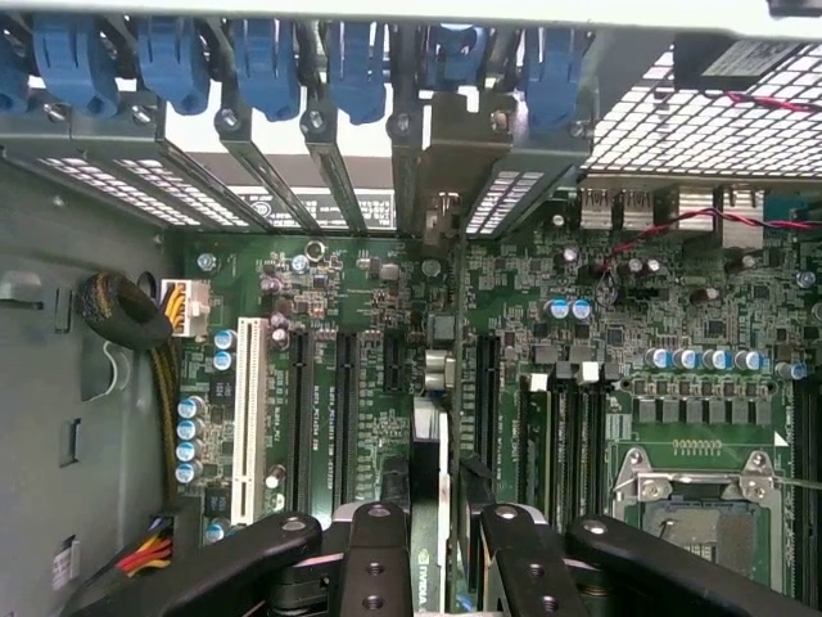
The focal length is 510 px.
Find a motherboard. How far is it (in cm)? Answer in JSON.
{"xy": [623, 384], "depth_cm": 22.5}
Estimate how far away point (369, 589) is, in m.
0.077
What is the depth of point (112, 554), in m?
0.186
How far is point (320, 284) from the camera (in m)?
0.225
